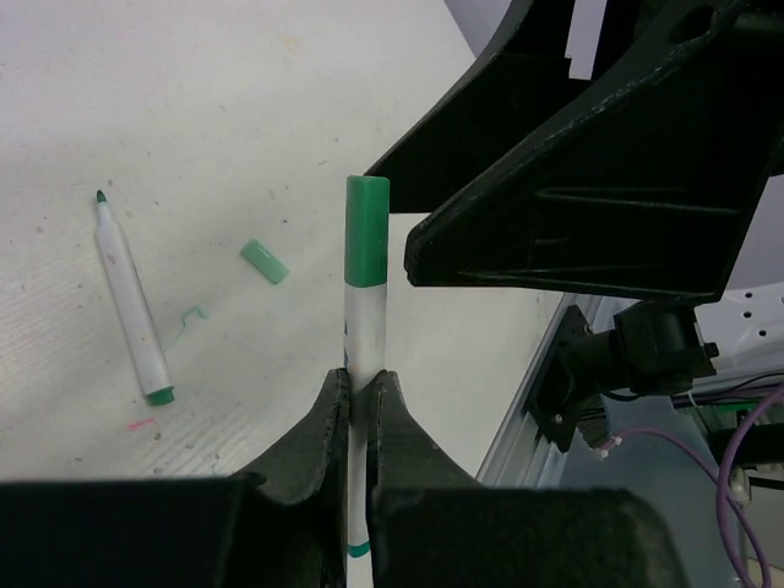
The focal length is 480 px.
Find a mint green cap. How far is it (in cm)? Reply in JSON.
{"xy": [254, 251], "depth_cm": 29.9}
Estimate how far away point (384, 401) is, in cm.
11.0
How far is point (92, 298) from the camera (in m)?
0.23
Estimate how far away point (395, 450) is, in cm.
8.4
